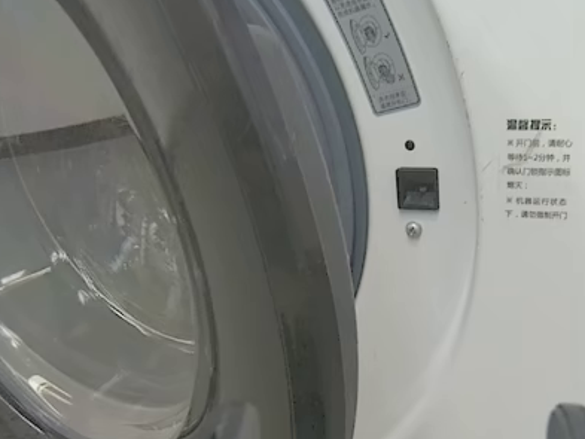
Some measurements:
[request] What is the distance between the camera and point (445, 17), in centimetres? Number only.
[reply] 31.6
[request] how far apart point (109, 223) and point (407, 402)
Use centimetres. Number only.
[reply] 22.4
[request] Please compare point (569, 219) and point (78, 131) and say which is nearer to the camera.
[reply] point (569, 219)
[request] Please determine how far apart point (445, 17) and point (530, 182) are. Use centimetres. Number only.
[reply] 8.0
[request] Point (109, 223) is how far from the camera, in centimetres? Number only.
[reply] 49.2
[request] How far off is point (78, 131) from point (569, 219), in centimetres? Number only.
[reply] 30.0
